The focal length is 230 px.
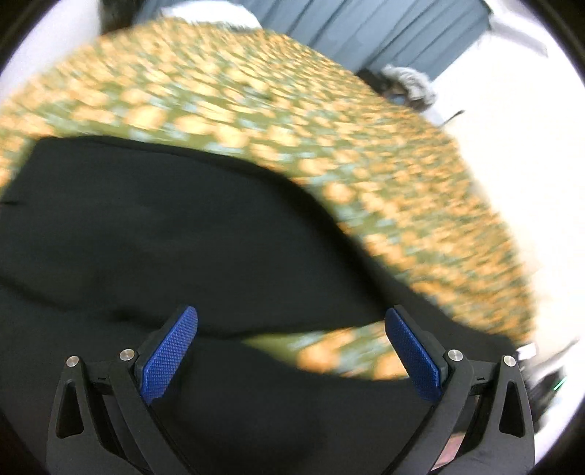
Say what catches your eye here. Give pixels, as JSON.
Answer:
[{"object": "pale floor", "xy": [529, 164]}, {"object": "blue-grey curtain", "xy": [365, 29]}]

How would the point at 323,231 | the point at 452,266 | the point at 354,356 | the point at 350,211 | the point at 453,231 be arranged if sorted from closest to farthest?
1. the point at 354,356
2. the point at 323,231
3. the point at 350,211
4. the point at 452,266
5. the point at 453,231

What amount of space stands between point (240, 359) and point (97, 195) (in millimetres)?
187

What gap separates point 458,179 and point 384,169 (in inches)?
25.67

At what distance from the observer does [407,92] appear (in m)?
1.551

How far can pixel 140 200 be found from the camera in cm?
16.4

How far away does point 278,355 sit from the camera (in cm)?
18.2

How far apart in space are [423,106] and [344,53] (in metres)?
0.924

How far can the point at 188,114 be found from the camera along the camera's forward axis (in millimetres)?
252

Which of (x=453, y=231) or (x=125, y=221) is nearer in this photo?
(x=125, y=221)

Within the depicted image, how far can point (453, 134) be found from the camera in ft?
3.725

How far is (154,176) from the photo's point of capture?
0.187m

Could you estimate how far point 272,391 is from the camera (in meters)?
0.158

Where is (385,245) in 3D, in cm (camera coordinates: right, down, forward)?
(16.8, 0.6, 37.1)

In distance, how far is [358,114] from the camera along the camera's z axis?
0.723 metres

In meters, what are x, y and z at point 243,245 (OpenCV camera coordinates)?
(-0.042, 0.003, 0.203)

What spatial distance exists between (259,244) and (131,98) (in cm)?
28.7

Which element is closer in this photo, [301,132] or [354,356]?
[354,356]
